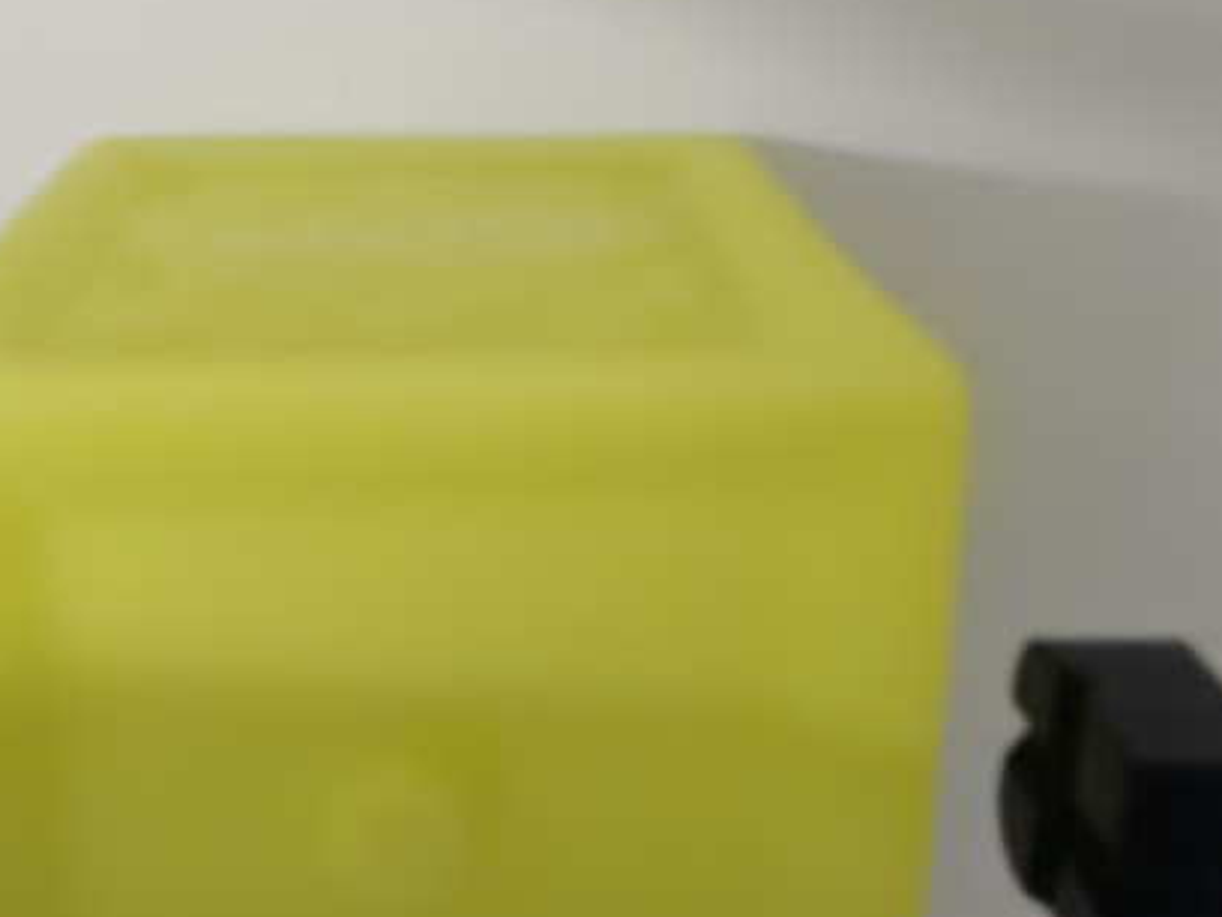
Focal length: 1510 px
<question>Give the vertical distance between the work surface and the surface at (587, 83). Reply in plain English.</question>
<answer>Its height is 0 millimetres.</answer>
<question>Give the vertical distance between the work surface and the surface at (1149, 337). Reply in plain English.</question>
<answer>Its height is 0 millimetres.</answer>
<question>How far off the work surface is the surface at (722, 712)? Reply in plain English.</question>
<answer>Its height is 50 millimetres.</answer>
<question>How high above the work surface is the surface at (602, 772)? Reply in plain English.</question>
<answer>Its height is 51 millimetres.</answer>
